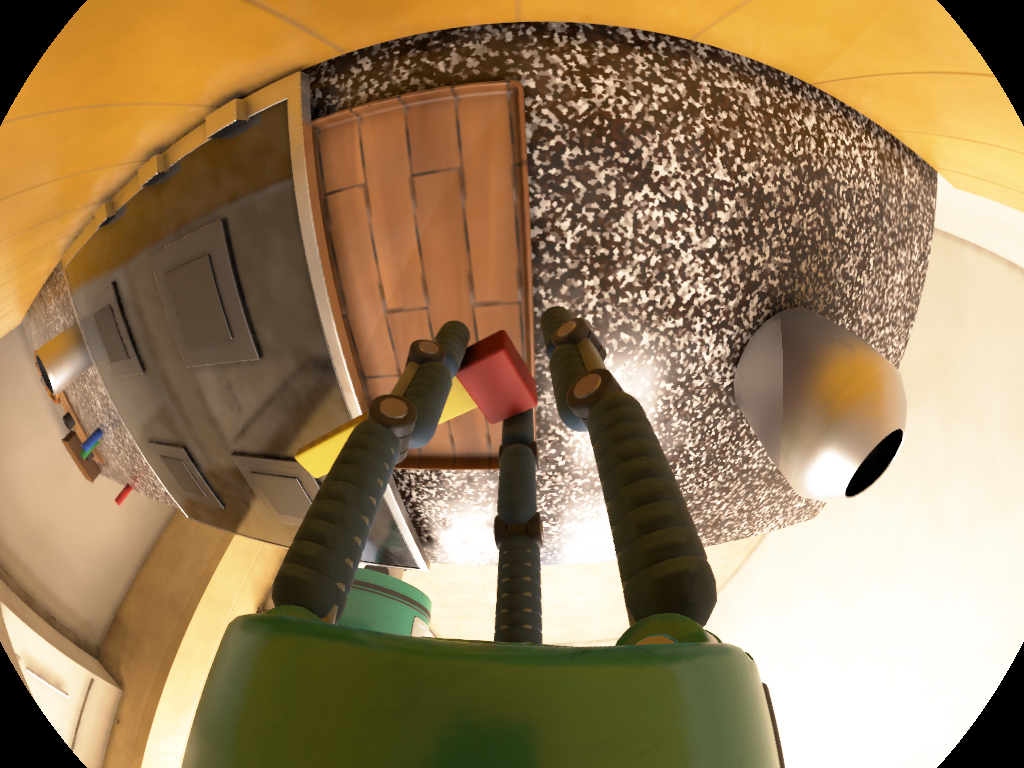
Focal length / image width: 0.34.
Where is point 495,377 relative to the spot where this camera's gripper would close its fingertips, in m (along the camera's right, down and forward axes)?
(-0.006, 0.006, -0.010)

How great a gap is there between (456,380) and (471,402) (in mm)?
15

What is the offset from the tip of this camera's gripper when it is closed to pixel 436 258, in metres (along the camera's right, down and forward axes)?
(-0.060, -0.093, 0.097)

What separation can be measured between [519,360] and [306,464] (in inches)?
6.56

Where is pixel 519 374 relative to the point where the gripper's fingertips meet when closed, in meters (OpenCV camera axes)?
(0.005, 0.005, -0.010)

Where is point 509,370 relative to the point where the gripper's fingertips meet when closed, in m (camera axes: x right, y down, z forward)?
(0.000, 0.003, -0.012)

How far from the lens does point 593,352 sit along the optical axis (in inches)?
4.43

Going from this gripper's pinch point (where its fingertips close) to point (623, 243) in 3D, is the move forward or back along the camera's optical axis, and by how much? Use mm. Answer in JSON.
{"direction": "forward", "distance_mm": 89}

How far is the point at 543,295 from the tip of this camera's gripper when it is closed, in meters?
0.135

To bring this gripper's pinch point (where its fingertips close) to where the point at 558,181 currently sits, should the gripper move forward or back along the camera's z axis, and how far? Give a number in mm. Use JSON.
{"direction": "forward", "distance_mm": 65}

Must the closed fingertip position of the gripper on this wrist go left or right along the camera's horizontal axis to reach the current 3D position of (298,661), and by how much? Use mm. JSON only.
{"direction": "left", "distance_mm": 18}

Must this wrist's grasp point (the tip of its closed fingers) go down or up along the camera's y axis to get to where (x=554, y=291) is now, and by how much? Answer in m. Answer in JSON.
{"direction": "up", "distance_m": 0.068}

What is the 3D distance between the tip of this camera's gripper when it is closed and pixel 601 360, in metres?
0.060

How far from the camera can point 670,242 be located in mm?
252

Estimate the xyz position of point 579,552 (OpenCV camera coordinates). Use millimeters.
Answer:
(105, 261, 485)

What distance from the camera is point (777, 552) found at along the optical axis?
1.850 metres

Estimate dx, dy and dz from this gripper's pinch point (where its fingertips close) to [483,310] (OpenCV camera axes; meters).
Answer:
(-0.023, -0.053, 0.121)

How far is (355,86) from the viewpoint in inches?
7.28

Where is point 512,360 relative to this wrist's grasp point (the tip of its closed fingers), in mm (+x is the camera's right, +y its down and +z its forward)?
(2, -1, -13)
